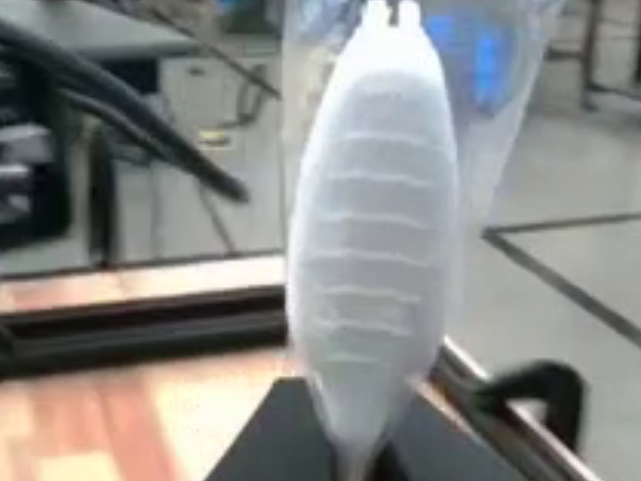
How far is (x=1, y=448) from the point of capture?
1.967 ft

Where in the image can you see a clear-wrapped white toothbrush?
(363, 249)

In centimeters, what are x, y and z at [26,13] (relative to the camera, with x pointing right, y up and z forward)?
(-41.5, 31.8, 137.8)

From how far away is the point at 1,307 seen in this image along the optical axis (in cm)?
76.0

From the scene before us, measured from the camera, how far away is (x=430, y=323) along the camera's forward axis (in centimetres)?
8.6

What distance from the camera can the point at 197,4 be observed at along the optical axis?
21.842 feet

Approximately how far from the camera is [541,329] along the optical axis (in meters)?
2.79

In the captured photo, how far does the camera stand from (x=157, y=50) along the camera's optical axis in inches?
46.47

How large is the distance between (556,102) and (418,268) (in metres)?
5.29

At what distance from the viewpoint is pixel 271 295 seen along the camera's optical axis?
2.596ft

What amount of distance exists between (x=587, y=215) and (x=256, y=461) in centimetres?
366.4

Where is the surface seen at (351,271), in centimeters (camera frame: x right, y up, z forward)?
(0.2, -0.3, 8.5)

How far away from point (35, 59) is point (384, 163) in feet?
0.65

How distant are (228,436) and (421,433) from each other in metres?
0.55

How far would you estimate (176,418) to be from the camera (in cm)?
64.0
